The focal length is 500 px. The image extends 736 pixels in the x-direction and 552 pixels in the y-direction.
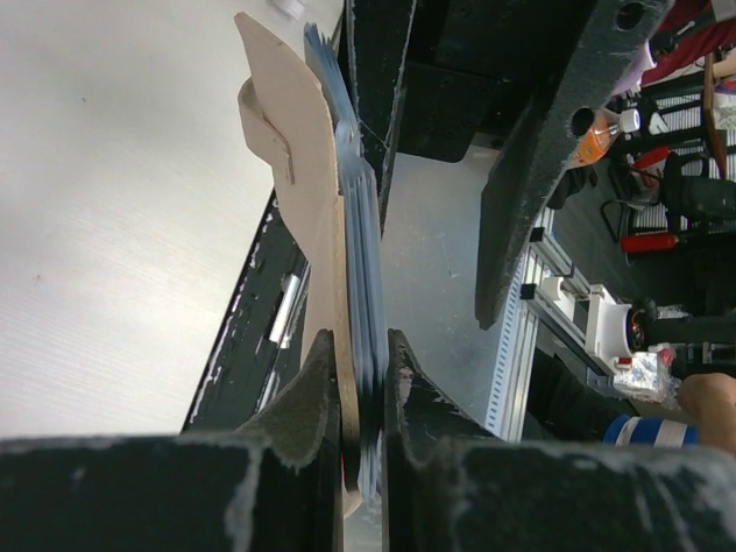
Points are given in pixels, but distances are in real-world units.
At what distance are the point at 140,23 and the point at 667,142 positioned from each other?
4.048m

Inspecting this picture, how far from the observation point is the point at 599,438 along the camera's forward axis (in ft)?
3.542

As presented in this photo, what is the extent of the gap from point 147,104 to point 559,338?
0.831 m

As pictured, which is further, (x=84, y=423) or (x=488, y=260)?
(x=84, y=423)

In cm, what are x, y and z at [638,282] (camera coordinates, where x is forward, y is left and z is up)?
(435.3, -235.9, -5.6)

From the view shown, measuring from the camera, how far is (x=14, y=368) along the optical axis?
32.8cm

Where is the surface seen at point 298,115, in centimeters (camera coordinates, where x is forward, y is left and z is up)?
(14.6, 2.0, 4.6)

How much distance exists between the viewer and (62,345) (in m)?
0.349

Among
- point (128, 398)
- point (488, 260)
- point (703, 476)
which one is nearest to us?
point (703, 476)

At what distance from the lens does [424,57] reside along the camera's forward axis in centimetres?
18.0

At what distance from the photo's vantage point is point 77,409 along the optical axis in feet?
1.161

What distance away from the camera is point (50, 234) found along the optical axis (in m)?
0.348

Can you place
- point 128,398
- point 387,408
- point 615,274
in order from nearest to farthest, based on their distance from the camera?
1. point 387,408
2. point 128,398
3. point 615,274

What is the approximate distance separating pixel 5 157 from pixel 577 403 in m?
1.125

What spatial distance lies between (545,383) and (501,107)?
1.086m

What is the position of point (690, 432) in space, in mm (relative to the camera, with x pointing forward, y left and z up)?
(974, -630, -307)

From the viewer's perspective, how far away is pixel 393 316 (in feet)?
2.006

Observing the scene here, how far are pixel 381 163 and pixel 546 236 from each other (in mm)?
795

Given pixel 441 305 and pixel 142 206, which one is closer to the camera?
pixel 142 206

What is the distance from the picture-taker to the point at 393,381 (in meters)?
0.102

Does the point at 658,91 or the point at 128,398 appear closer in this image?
the point at 128,398

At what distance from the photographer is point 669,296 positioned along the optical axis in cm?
420.5

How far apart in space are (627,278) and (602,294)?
355.5cm
